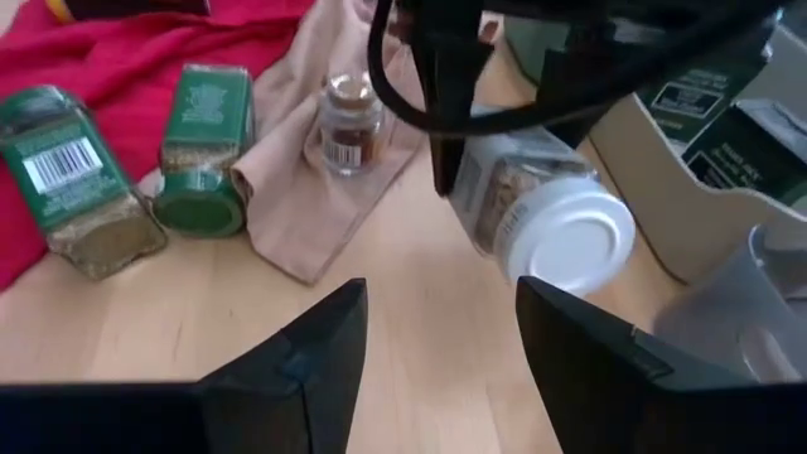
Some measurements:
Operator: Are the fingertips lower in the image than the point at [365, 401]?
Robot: No.
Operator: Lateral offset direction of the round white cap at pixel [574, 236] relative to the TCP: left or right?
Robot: The round white cap at pixel [574, 236]? right.
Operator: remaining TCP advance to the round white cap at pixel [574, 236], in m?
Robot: Still 0.026 m.
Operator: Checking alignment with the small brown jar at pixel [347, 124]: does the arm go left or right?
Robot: Left.
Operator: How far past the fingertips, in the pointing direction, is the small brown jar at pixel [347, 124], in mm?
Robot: Roughly 156 mm ahead of the tips.
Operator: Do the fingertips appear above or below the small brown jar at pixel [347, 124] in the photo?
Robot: In the photo, the fingertips are below the small brown jar at pixel [347, 124].
